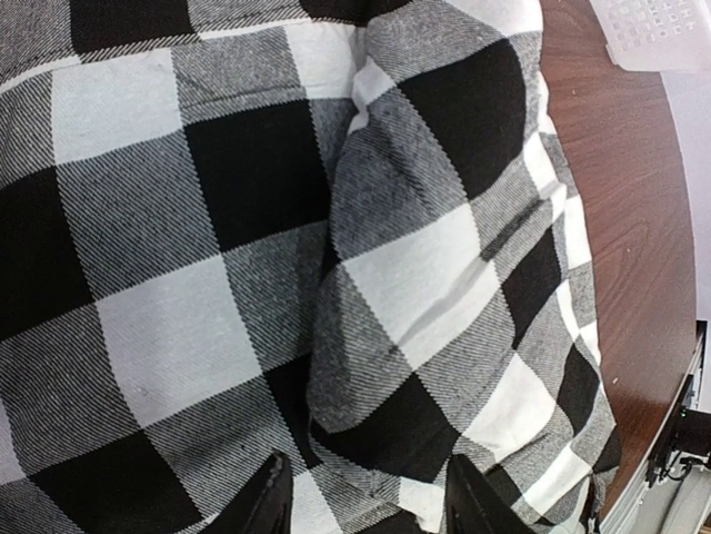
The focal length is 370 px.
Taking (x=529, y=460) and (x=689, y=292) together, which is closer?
(x=529, y=460)

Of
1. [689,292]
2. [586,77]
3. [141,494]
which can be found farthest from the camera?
[689,292]

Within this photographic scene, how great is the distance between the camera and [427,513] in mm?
116

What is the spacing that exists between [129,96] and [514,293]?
0.142 meters

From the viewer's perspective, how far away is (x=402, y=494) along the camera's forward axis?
11.0 cm

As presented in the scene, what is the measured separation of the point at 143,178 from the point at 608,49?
1.242 feet

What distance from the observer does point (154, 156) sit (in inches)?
3.57

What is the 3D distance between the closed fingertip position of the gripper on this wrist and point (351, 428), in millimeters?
14

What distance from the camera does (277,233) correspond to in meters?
0.108

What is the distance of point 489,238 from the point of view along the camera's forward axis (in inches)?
4.58

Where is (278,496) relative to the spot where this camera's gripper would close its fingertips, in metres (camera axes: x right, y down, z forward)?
(-0.022, 0.000, -0.015)

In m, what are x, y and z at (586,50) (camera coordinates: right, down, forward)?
(0.178, -0.182, 0.228)

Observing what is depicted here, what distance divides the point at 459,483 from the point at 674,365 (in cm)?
49.1

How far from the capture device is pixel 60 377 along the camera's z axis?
7.6 cm

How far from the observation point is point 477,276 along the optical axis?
114 millimetres

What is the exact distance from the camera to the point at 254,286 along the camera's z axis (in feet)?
0.345

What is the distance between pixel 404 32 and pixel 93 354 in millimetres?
133

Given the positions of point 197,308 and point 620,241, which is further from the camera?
point 620,241

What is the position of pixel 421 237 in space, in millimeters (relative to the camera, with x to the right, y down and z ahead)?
(16, -11, 103)

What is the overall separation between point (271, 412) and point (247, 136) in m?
0.084

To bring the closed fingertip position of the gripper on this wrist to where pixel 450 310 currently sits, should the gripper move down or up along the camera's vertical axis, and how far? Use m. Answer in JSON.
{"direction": "up", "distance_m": 0.043}

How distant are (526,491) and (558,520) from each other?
6.4 centimetres

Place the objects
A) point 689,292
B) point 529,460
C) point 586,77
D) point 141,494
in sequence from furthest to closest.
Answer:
point 689,292
point 586,77
point 529,460
point 141,494

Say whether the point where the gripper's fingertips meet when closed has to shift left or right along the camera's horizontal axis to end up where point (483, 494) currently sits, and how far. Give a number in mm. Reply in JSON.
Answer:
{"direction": "right", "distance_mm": 25}

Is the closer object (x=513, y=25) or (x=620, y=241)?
(x=513, y=25)

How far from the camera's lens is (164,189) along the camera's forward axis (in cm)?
9.2

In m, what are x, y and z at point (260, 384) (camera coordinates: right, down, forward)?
(-0.031, 0.032, 0.106)
